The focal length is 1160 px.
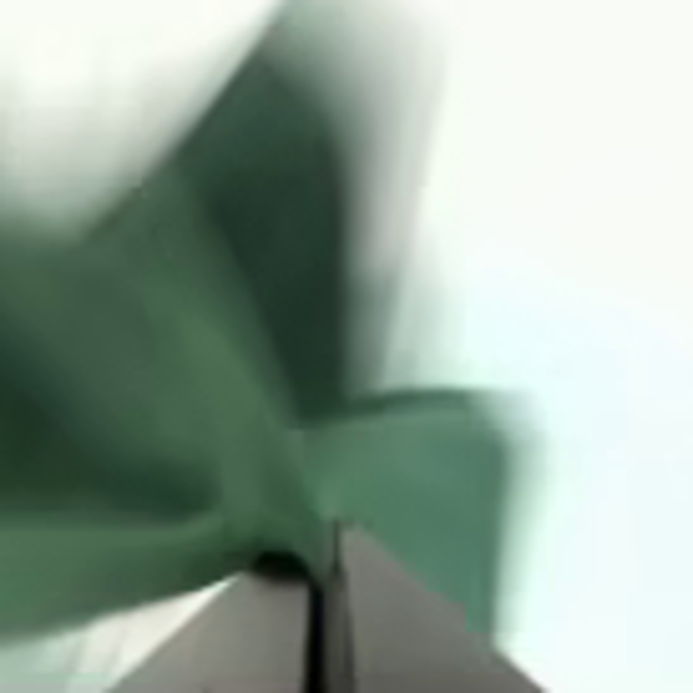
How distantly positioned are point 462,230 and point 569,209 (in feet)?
0.138

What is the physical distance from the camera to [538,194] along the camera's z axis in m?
0.461

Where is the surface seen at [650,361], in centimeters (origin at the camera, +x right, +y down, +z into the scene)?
(11.7, 0.6, 45.2)

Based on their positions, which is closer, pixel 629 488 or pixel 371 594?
pixel 371 594

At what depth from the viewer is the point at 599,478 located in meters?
0.454

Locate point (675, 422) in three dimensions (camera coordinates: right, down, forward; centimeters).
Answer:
(12.6, 2.9, 44.9)

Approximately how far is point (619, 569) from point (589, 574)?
1.2 centimetres

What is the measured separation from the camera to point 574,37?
453 mm

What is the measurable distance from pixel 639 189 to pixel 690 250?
1.19 inches

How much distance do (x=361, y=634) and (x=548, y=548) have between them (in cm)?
31.7

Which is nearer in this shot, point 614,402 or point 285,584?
point 285,584

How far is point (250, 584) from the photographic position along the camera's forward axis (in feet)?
0.541

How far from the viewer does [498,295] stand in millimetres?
464

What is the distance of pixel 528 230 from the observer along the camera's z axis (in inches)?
18.19

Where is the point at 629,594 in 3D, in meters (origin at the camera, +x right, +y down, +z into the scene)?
(0.109, 0.095, 0.452)

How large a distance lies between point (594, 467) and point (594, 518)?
2.0 centimetres

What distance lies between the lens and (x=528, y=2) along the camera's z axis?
1.497ft

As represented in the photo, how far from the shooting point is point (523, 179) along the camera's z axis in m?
0.461

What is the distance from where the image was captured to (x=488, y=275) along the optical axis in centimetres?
46.5

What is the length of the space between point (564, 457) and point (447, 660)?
0.326 metres
